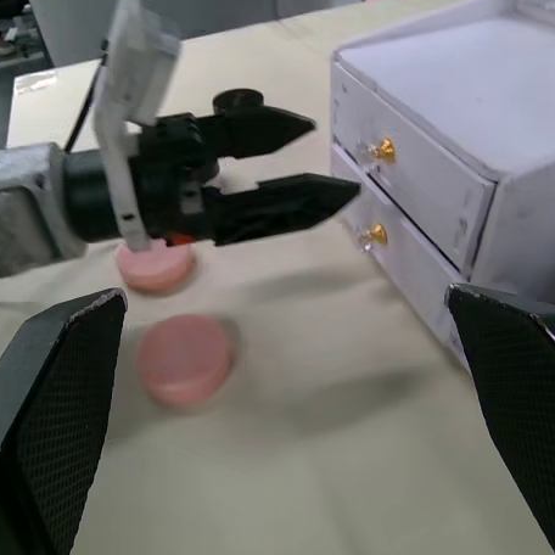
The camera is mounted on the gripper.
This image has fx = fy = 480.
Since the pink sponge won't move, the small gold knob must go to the left in the image to meet it.
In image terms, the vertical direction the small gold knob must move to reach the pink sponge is down.
